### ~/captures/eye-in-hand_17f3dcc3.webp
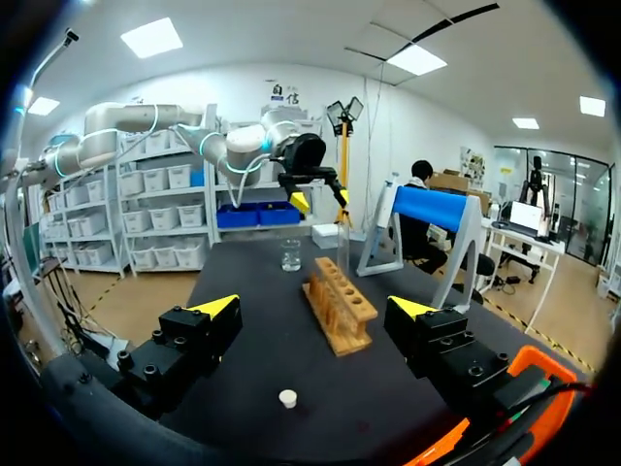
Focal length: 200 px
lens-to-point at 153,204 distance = 2.0 metres
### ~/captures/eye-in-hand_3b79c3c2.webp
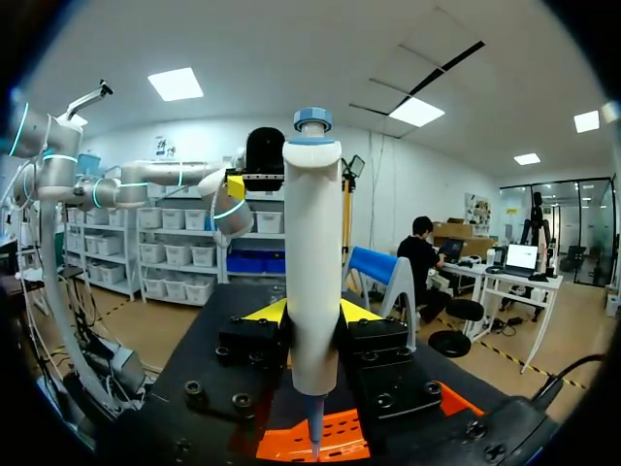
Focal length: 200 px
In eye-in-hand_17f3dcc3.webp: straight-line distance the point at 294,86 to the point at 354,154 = 1.2 metres
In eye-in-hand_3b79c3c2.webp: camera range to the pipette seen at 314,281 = 0.1 metres
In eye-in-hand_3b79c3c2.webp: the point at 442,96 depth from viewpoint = 1.7 metres
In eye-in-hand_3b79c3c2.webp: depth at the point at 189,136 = 2.4 metres
